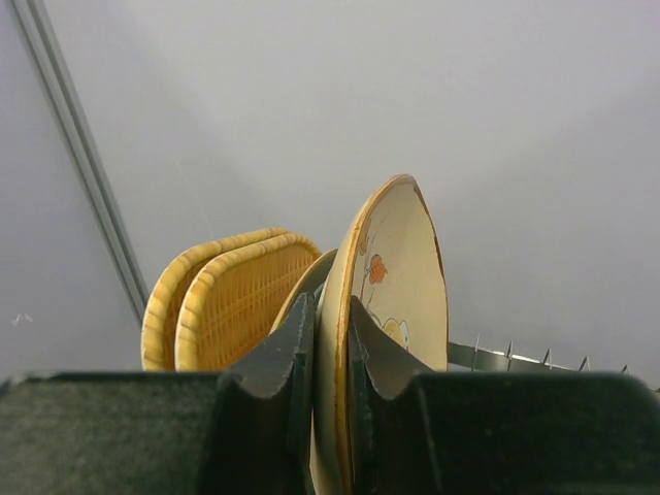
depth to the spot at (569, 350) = 50.4 centimeters
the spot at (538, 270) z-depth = 46.8 centimeters
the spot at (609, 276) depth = 44.0 centimeters
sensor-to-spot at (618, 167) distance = 38.8 centimeters
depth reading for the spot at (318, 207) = 54.3 centimeters
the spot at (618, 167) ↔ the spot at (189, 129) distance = 51.5 centimeters
